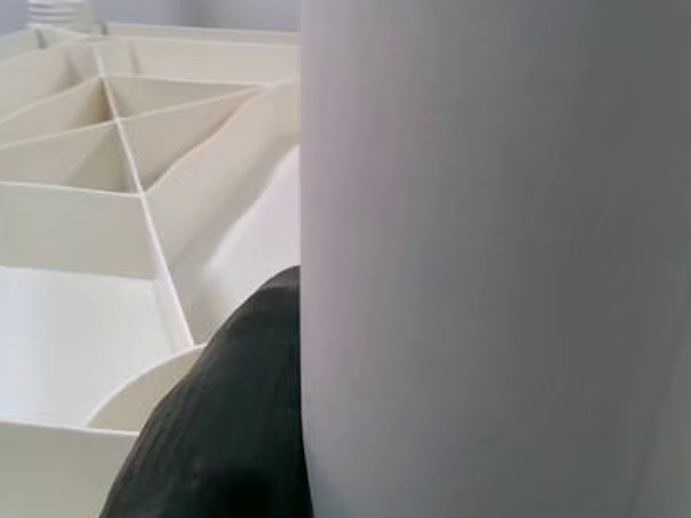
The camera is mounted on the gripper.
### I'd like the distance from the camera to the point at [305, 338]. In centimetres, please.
5.8

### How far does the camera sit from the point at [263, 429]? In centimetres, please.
5.9

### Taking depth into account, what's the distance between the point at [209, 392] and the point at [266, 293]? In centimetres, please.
1.6

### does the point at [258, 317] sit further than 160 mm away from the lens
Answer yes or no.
No

